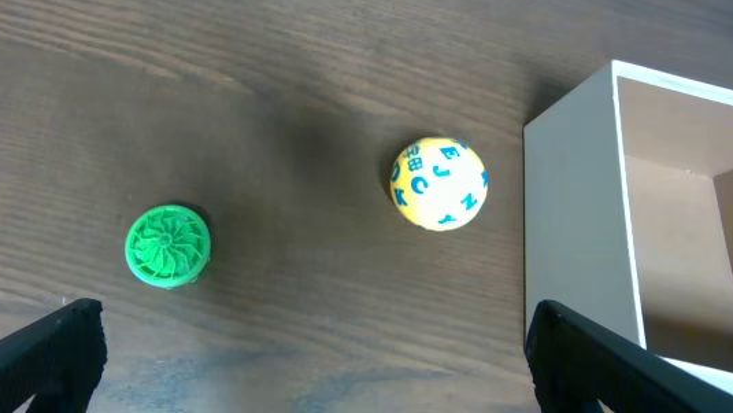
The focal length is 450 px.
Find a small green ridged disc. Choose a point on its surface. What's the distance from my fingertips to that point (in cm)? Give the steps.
Where the fingertips would meet: at (306, 323), depth ~ 9.5 cm
Small green ridged disc: at (167, 236), depth ~ 28.0 cm
Ahead = object depth - fingertip depth = 28.0 - 9.5 = 18.5 cm
Right of the fingertips ~ -8.9 cm
Down from the fingertips ~ 1.1 cm
Total distance = sqrt(ahead**2 + right**2 + down**2) = sqrt(18.5**2 + (-8.9)**2 + 1.1**2) = 20.6 cm
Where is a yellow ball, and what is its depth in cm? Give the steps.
Location: (439, 184)
Edge pixels: (391, 183), (488, 183)
Span in pixels = 488 - 391 = 97 px
Physical span ~ 6.3 cm
Distance from the camera = focal length * physical span / span in pixels = 450 * 6.3 / 97 = 29.2 cm
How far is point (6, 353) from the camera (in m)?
0.07
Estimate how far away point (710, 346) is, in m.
0.33
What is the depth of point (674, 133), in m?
0.35
